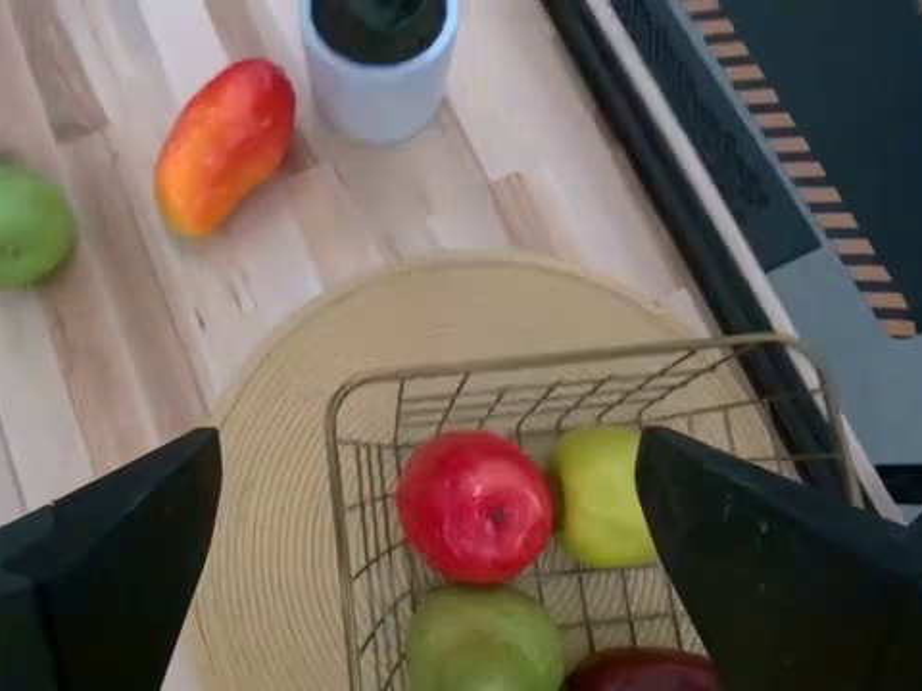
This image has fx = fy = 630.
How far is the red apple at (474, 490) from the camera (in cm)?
31.1
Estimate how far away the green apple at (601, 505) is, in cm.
31.9
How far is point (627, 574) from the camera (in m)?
0.374
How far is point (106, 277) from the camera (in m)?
0.410
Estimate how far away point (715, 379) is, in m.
0.400
